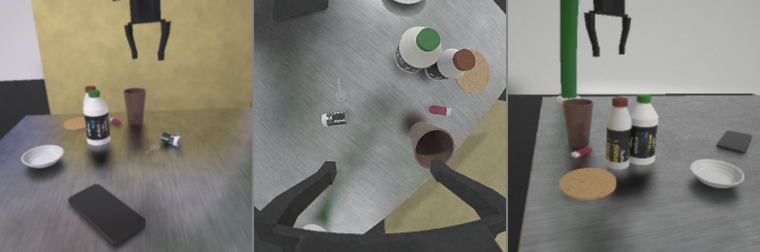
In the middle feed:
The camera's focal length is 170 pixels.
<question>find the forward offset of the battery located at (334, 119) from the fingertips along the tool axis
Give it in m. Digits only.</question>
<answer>0.186</answer>
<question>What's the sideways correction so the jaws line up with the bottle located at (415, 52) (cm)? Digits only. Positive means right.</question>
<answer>4.8</answer>
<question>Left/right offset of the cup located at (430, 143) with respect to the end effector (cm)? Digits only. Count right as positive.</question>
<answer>10.9</answer>
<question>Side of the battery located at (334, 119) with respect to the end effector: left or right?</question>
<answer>left</answer>
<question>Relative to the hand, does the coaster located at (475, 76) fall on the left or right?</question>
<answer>right</answer>
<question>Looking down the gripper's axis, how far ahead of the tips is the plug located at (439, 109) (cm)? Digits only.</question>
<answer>19.1</answer>
